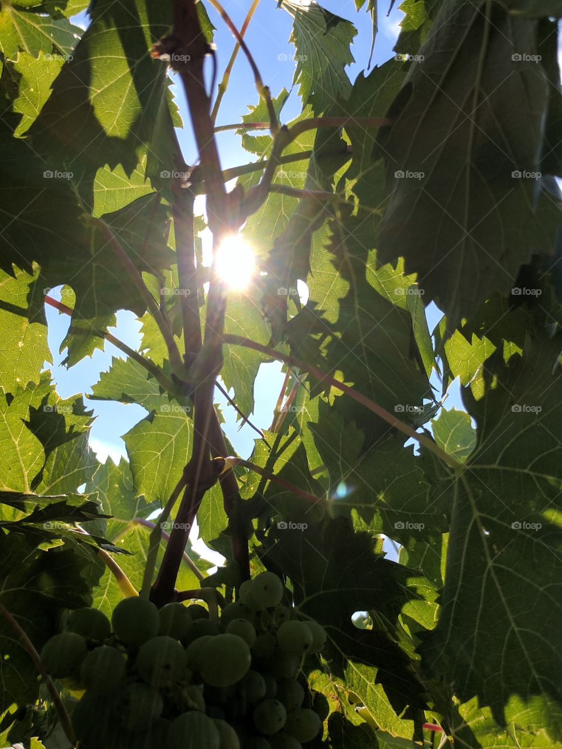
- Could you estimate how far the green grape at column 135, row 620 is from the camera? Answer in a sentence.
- The camera is separated from the green grape at column 135, row 620 by 24.7 centimetres.
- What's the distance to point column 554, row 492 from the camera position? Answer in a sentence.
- Seen from the camera, point column 554, row 492 lies at a depth of 30.3 centimetres.
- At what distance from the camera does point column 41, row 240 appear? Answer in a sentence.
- The image puts point column 41, row 240 at a depth of 31.4 centimetres.
